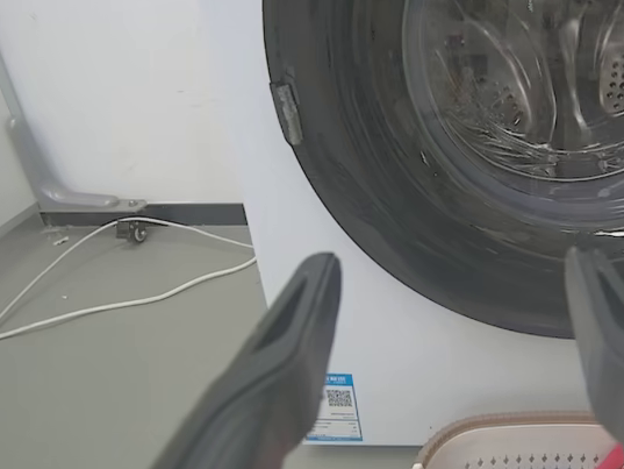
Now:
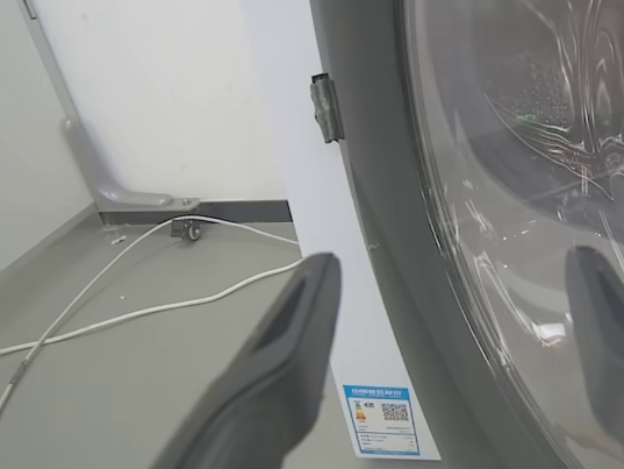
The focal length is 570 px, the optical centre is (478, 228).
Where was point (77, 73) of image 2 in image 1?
[24, 72]
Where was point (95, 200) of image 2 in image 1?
[38, 200]
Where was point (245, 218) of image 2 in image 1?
[193, 220]
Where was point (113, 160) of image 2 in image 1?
[58, 159]
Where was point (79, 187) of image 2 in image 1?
[22, 187]
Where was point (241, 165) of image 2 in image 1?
[190, 168]
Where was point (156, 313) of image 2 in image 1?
[100, 312]
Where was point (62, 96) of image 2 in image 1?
[7, 94]
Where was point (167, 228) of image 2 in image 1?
[112, 229]
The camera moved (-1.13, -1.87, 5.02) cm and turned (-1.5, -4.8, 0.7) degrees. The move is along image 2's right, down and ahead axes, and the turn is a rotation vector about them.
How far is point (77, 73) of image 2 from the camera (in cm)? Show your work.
Same point in image 1: (24, 72)
Lens distortion: too large to triangulate
Depth ≈ 107.1 cm
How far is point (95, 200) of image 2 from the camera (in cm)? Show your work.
Same point in image 1: (38, 200)
Lens distortion: too large to triangulate
Depth ≈ 118.1 cm
